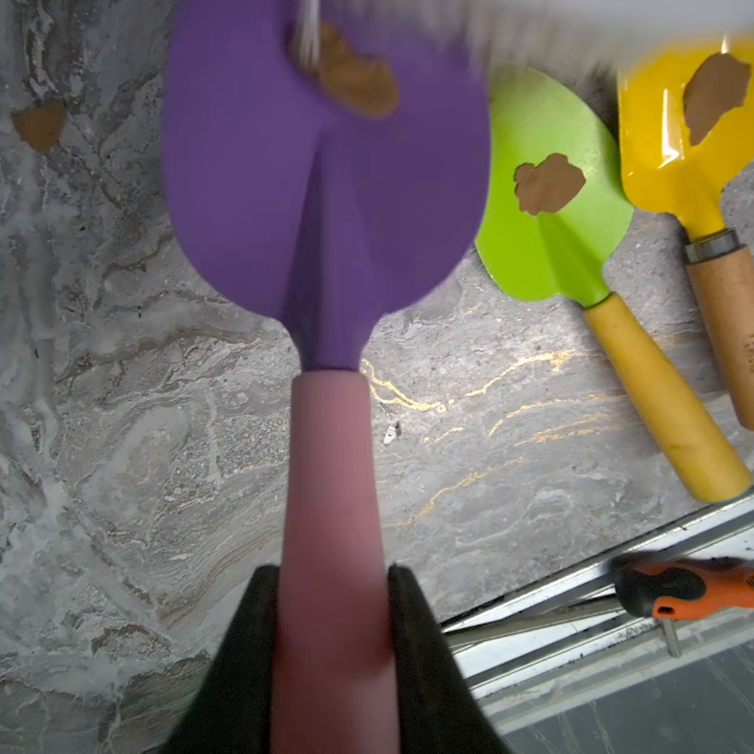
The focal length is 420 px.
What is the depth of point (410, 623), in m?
0.072
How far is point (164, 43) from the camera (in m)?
0.187
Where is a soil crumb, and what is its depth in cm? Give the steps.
Pixel: (717, 87)
Endpoints: (694, 75), (727, 112)
Apparent size = √((727 − 694)² + (112 − 75)²) = 50 px
Actual size ≈ 2.1 cm
Distance from the camera = focal length × actual size / apparent size = 420 × 2.1 / 50 = 17.6 cm
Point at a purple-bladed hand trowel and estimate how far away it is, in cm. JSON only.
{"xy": [328, 208], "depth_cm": 9.6}
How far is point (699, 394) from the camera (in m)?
0.220
